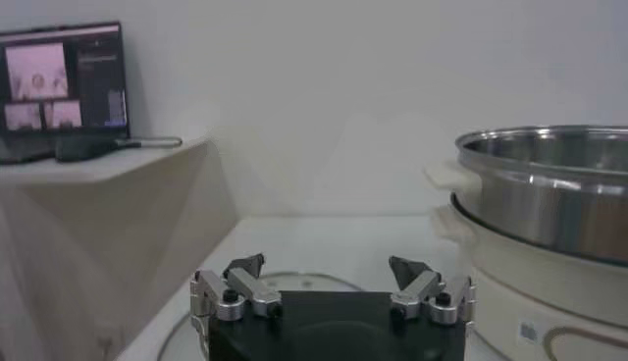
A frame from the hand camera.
Where along the depth axis is the spot at pixel <100, 280>, counting from the camera in millimetres? Answer: 918 millimetres.
Find the distance between the spot at pixel <22, 276> and the camera. I need it in millimetres. Answer: 949 millimetres.
Is the spot at pixel <513, 118> located more distant from the camera compared to the spot at pixel <145, 233>? Reply YES or NO. Answer: NO.
How far away from the viewer does the spot at pixel <477, 106> sit in millimetres? Answer: 668 millimetres.
For this image, determine the depth of the spot at pixel <406, 231>. I need it in millimetres. Answer: 649 millimetres.
If I'm looking through this camera, how far away is the spot at pixel <122, 86> in millimetres? Answer: 734 millimetres.
Not the pixel distance, the real one: how far is the spot at pixel <477, 106> from the spot at pixel <122, 86> in millimetres? Answer: 786 millimetres.
